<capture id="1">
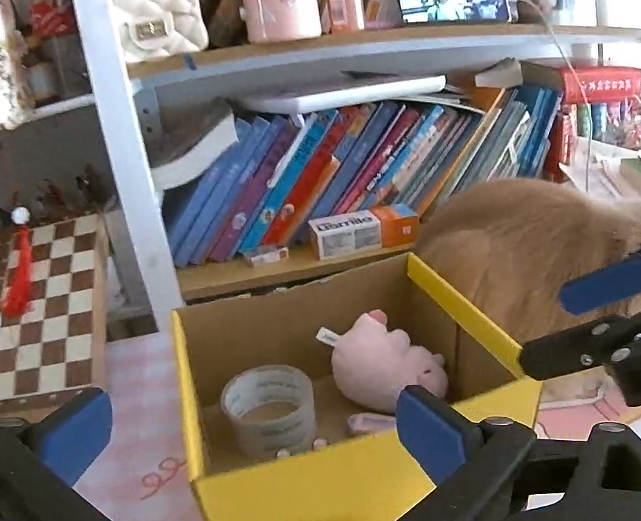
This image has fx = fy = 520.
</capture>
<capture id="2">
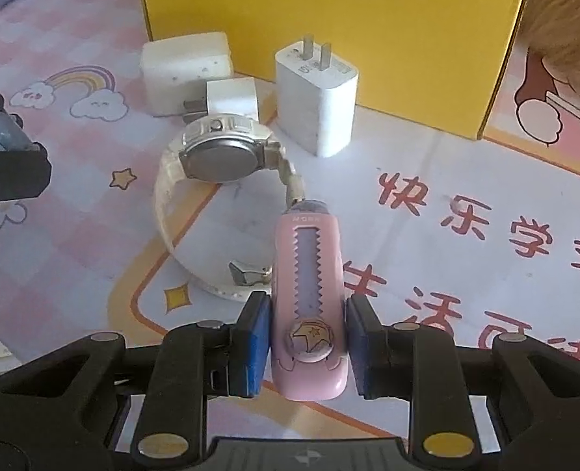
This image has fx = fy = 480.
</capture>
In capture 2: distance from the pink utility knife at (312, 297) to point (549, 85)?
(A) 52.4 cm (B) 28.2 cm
B
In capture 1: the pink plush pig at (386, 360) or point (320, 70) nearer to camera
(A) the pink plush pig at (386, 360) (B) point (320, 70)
A
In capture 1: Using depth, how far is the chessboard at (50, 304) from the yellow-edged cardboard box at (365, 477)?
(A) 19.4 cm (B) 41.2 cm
B
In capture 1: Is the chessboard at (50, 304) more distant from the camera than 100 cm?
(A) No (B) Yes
A
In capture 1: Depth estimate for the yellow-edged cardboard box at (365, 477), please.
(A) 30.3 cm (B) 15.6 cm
A
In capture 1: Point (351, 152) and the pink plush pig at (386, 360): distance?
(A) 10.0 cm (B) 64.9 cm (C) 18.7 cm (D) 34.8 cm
D
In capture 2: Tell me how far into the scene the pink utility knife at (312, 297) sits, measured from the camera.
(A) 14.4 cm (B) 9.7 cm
A
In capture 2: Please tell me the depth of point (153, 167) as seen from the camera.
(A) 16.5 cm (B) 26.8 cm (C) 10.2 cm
B
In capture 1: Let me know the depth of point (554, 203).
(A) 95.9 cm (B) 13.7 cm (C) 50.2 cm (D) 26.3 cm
C
